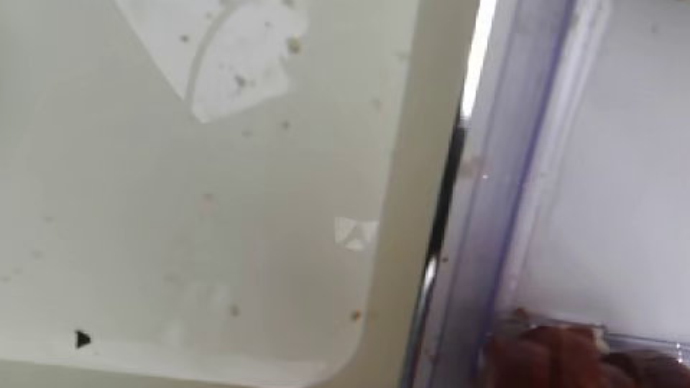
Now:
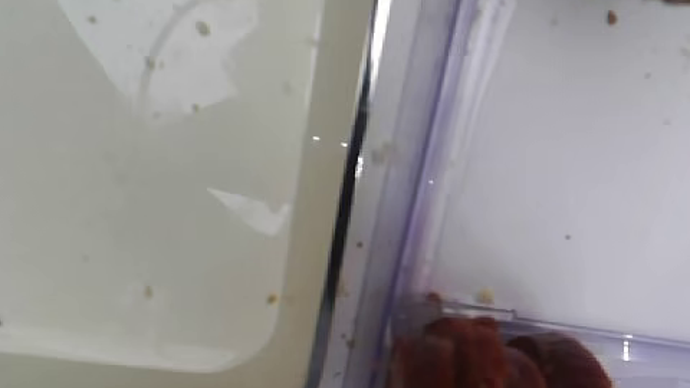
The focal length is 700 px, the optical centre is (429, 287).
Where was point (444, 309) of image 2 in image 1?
[532, 325]
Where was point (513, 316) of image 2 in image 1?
[604, 332]
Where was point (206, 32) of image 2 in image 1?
[296, 48]
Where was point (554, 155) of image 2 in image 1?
[651, 166]
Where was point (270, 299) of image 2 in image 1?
[354, 316]
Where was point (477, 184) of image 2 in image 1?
[569, 197]
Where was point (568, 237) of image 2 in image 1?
[664, 251]
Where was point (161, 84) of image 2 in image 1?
[251, 102]
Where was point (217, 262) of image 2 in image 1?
[303, 279]
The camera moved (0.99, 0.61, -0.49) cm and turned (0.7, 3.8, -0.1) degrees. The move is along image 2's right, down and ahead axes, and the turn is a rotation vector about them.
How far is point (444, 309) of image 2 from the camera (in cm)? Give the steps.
In image 1: (532, 325)
Lens distortion: small
Without the rotation = (532, 325) rotated by (-0.7, -3.8, 0.1) degrees = (485, 333)
Parallax in x = 485 - 444 = 41 px
Pixels from centre = 485 - 429 = 56 px
Depth = (focal length * move right - pixels from centre * move ahead) / parallax = (700 * 0.99 - 56 * (-0.49)) / 41 = (693 - (-27.44)) / 41 = 720.44 / 41 = 17.6 cm
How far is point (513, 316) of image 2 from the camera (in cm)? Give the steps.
In image 1: (604, 332)
Lens distortion: small
Without the rotation = (604, 332) rotated by (-0.7, -3.8, 0.1) degrees = (555, 340)
Parallax in x = 555 - 513 = 42 px
Pixels from centre = 555 - 429 = 126 px
Depth = (focal length * move right - pixels from centre * move ahead) / parallax = (700 * 0.99 - 126 * (-0.49)) / 42 = (693 - (-61.74)) / 42 = 754.74 / 42 = 18.0 cm
